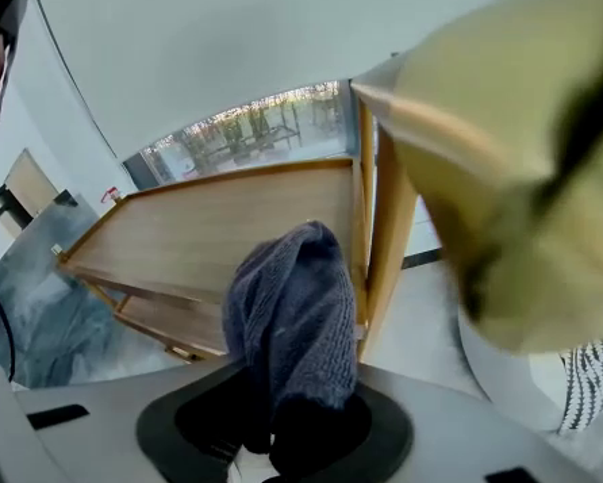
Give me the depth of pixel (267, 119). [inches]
33.5 in
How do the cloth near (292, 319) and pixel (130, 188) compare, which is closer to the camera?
The cloth near (292, 319)
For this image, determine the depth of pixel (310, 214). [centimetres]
24.9 cm
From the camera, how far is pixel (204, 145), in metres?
0.912 m
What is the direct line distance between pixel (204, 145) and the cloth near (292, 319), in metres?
1.088 m
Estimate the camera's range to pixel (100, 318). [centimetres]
40.7 cm
